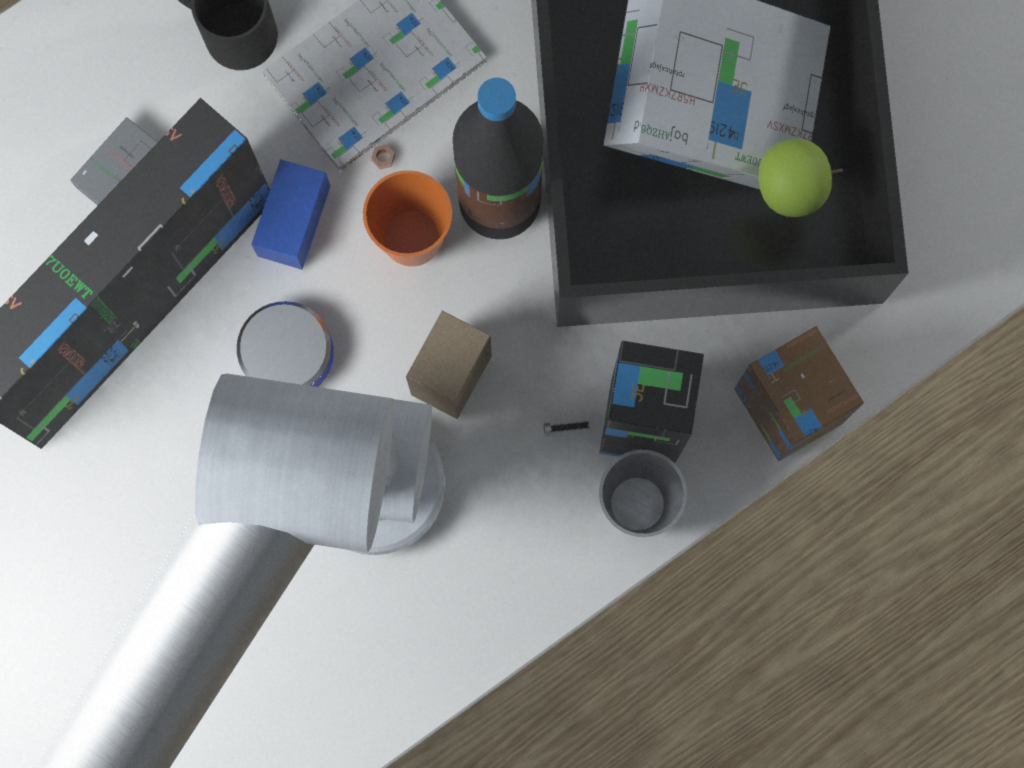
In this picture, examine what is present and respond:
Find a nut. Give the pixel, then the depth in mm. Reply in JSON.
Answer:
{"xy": [378, 152], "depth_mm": 1856}

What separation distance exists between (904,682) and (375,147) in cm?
117.2

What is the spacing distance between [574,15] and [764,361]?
0.403m

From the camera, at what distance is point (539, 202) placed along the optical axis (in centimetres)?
182.5

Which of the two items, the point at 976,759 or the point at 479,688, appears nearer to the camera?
the point at 479,688

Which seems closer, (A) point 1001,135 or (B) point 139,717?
(B) point 139,717

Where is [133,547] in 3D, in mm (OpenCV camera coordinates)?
(-339, 147, 1797)

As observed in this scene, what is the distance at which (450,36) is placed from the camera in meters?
1.868

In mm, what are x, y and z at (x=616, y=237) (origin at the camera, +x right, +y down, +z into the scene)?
(96, -135, 1844)

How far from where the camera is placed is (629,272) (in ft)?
6.031

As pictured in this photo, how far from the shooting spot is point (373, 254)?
1.845 metres

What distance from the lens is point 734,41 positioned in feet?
5.765

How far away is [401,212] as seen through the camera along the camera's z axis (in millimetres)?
1847

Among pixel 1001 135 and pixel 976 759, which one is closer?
pixel 1001 135

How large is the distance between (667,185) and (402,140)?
250mm

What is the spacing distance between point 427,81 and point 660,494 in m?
0.439

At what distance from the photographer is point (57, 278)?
1.642m

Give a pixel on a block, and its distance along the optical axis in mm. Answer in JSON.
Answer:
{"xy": [291, 214], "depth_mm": 1804}

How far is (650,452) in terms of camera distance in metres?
1.730
